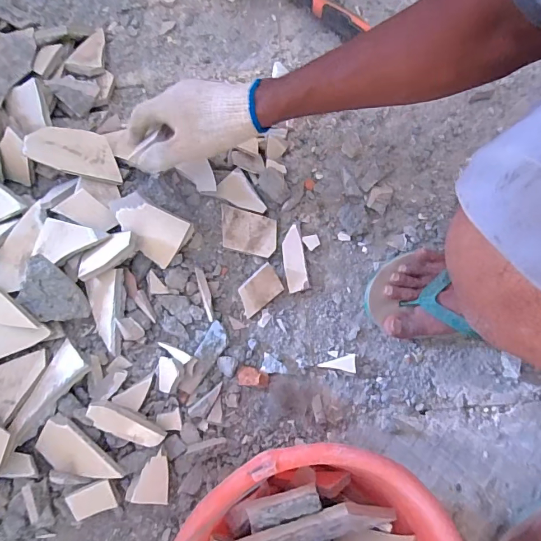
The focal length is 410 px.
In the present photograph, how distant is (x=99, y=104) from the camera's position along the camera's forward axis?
58.7cm

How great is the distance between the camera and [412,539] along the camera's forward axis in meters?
0.379

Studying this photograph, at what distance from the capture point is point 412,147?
1.912 ft

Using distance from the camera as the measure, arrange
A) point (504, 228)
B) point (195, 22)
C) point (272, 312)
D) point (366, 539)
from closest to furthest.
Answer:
point (504, 228)
point (366, 539)
point (272, 312)
point (195, 22)

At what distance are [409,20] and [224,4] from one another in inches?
15.04

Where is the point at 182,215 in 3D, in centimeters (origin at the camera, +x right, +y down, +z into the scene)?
(-11.5, -7.1, 53.8)

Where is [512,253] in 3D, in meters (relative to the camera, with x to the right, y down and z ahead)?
(0.070, -0.005, 0.117)

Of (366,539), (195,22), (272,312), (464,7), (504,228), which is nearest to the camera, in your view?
(504,228)

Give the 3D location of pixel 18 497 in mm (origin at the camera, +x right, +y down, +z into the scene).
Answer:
(-285, 257, 468)

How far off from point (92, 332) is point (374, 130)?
48.4 cm

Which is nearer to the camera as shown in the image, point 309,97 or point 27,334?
point 309,97

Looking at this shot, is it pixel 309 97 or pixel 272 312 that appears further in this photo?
pixel 272 312

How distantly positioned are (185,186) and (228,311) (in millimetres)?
184

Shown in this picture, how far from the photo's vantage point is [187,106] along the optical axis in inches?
17.11

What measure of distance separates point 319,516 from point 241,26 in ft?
2.149

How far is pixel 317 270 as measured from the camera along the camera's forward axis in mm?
552

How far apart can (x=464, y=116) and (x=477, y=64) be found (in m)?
0.253

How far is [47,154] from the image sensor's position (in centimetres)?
53.2

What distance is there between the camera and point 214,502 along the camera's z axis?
0.346 metres

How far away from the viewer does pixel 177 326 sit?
53.3 centimetres

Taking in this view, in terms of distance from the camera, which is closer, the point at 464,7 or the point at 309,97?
the point at 464,7

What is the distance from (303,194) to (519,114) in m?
0.341

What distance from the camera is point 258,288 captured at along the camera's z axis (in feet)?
1.739
